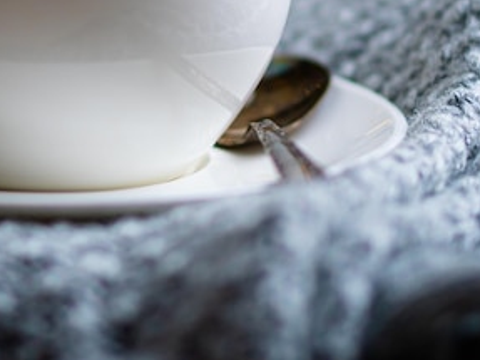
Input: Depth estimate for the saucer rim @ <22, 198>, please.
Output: The depth is 35.6 cm.
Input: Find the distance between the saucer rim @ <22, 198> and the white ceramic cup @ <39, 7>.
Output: It comes to 3.8 cm.
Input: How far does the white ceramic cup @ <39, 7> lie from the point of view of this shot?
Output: 36.0 cm or so.
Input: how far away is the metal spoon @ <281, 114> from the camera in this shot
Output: 43.5 cm, roughly.
